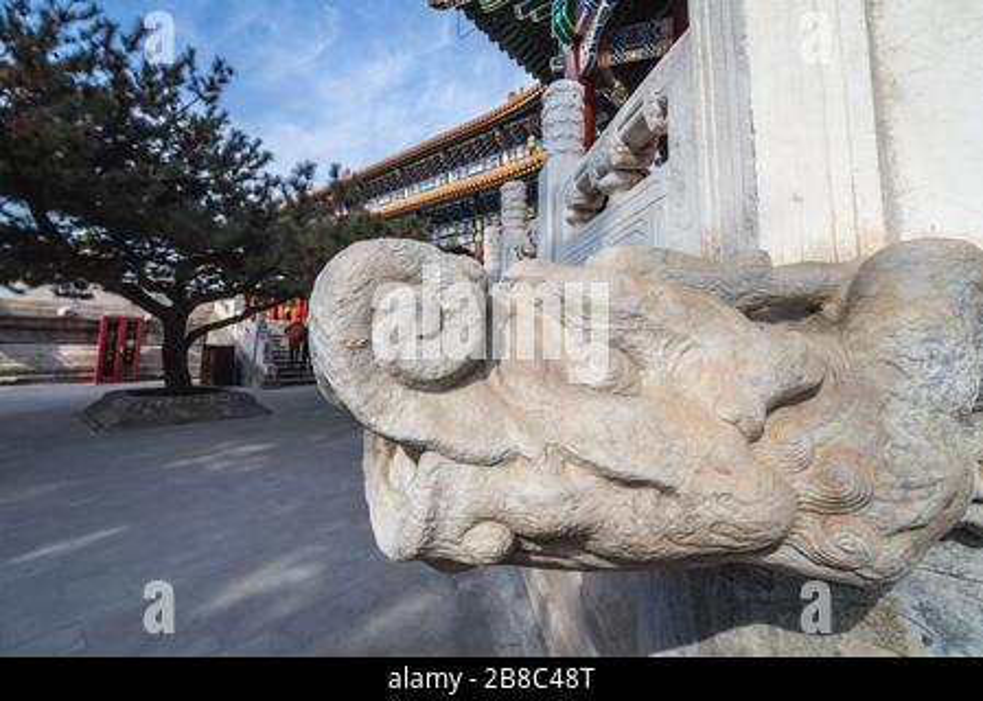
The stone railing post at x=559, y=161 is how far from point x=436, y=384? Use meters.

3.11

Of the stone railing post at x=559, y=161 and point x=436, y=384, which sits deeper in the scene?

stone railing post at x=559, y=161

the camera and point x=865, y=439 less than 6 m apart? Return a boolean.

true

Can you measure point x=865, y=439 to point x=539, y=395? Use meters.

1.48

Find the distance between point x=539, y=395 and the camera. Use meters.

2.40

I'd like the distance from the camera to point x=552, y=487. Use meters.

2.34

